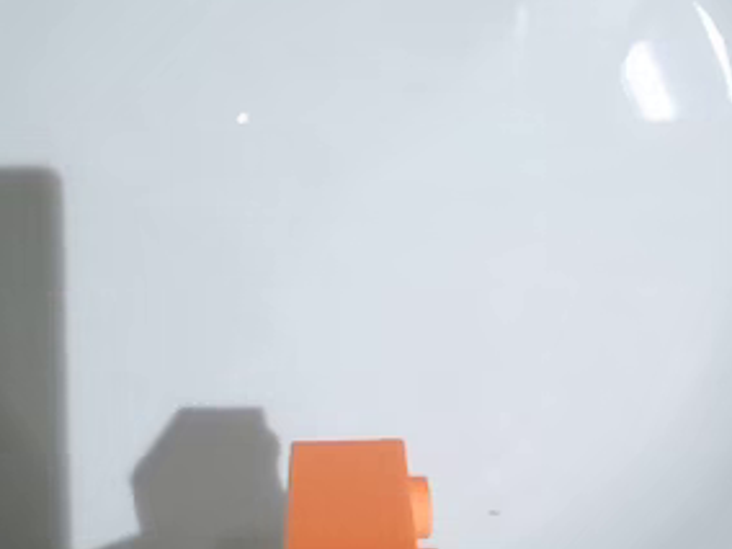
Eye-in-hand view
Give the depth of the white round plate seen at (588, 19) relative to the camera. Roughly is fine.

~13 cm

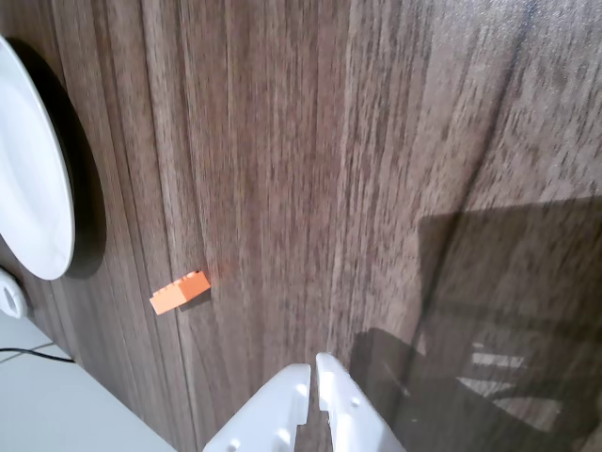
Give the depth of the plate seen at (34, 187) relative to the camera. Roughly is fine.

~26 cm

